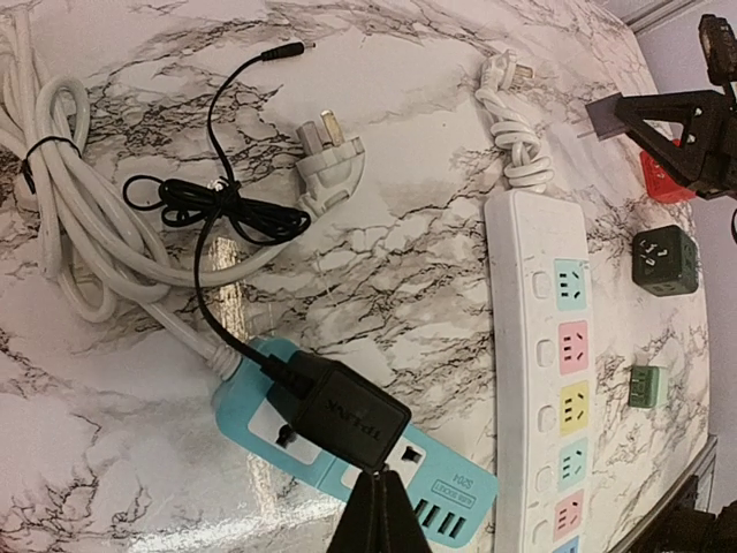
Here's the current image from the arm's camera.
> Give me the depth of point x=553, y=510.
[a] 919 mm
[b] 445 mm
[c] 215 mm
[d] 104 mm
c
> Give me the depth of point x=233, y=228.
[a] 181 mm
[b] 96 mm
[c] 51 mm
a
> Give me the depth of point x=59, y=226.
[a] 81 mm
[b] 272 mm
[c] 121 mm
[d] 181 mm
c
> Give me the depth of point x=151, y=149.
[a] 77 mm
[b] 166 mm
b
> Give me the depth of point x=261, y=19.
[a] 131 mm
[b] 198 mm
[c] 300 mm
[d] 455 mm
b
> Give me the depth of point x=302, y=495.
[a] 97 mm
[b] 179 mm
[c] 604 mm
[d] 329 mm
b
